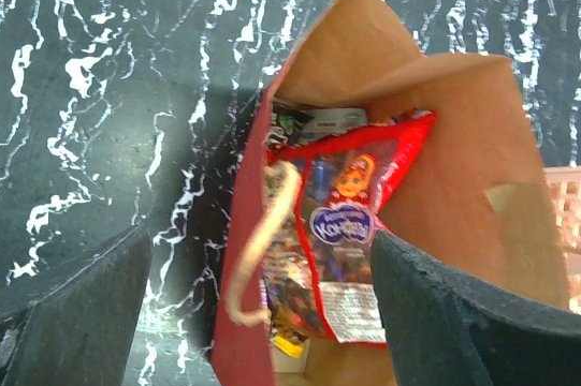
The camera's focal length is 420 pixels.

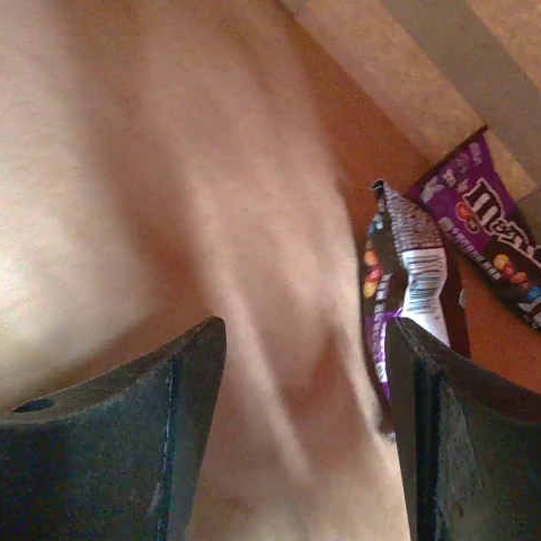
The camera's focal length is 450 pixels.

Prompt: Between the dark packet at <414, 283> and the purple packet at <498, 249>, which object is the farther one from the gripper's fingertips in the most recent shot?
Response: The purple packet

